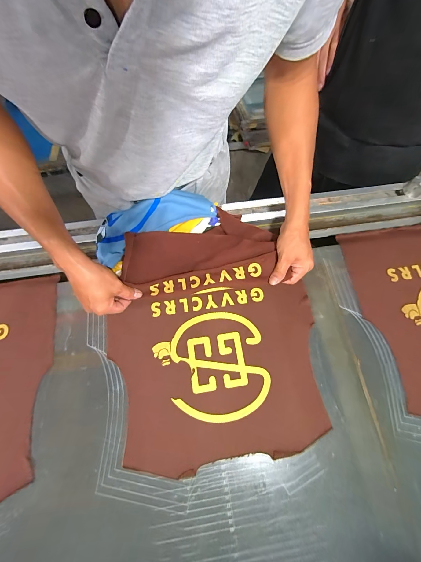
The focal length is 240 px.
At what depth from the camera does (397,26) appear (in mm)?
363

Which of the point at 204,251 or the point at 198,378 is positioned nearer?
the point at 198,378

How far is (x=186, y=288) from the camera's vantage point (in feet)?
1.51

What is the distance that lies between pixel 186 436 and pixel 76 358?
238mm

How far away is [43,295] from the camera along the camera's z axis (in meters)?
0.47

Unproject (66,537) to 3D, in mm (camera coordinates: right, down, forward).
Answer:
(-208, 370, 342)

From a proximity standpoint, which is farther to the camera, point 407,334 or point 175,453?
point 407,334

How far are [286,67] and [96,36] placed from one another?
0.941 feet

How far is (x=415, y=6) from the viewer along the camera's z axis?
1.118ft

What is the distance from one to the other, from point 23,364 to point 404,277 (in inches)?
29.33

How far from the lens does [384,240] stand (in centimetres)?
51.1

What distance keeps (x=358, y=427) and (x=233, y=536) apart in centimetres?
25.6

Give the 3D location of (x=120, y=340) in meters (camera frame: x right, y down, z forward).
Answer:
(-0.168, 0.110, 0.440)

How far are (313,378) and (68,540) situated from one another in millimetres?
442

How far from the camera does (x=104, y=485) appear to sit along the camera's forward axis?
0.37 metres

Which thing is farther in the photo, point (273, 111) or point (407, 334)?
point (407, 334)

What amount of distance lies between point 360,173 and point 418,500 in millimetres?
626

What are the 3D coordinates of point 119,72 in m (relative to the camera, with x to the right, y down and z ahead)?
(-0.082, -0.188, 0.214)

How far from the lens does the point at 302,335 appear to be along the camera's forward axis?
0.44m

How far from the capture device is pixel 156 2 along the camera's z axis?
0.17m

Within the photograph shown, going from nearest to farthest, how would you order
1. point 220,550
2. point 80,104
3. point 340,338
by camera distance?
1. point 80,104
2. point 220,550
3. point 340,338

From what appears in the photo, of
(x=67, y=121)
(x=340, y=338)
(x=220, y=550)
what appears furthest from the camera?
(x=340, y=338)

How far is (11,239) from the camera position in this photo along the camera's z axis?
19.34 inches
